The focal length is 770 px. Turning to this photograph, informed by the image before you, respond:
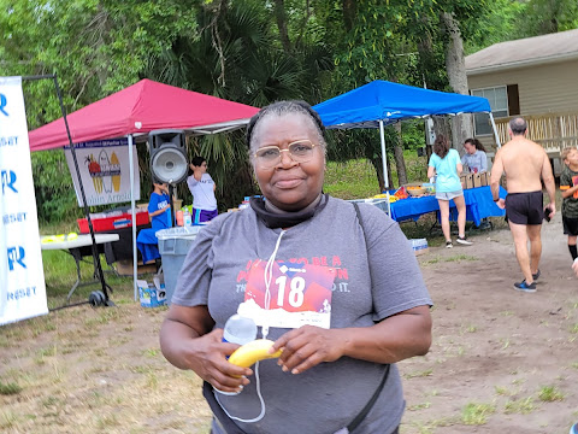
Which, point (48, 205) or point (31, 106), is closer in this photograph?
point (31, 106)

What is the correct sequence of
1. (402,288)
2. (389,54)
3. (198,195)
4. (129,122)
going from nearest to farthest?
(402,288) < (129,122) < (198,195) < (389,54)

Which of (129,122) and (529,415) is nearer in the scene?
(529,415)

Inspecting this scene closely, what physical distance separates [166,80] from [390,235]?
1499cm

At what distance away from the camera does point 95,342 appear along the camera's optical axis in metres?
7.87

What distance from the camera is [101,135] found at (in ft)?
33.6

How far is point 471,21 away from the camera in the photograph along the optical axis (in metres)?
17.5

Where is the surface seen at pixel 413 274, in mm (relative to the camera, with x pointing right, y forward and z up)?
(321, 1979, -147)

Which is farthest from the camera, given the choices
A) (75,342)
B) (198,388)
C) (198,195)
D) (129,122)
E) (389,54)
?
(389,54)

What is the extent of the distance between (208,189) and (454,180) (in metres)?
3.97

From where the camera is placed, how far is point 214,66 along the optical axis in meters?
16.8

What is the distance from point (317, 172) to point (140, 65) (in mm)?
14391

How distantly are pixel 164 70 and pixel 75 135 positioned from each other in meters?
6.32

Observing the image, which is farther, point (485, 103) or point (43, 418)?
point (485, 103)

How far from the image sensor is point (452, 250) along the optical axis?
1205cm

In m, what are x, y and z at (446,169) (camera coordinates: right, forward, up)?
(2.53, 12.39, 0.77)

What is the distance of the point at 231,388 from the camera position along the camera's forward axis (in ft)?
6.15

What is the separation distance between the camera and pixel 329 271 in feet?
6.32

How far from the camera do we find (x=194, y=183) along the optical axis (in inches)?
470

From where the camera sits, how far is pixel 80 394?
234 inches

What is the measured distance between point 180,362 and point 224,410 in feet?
0.59

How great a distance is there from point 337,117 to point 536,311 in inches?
237

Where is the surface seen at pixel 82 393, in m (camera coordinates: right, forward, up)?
(-1.59, 5.98, -1.36)
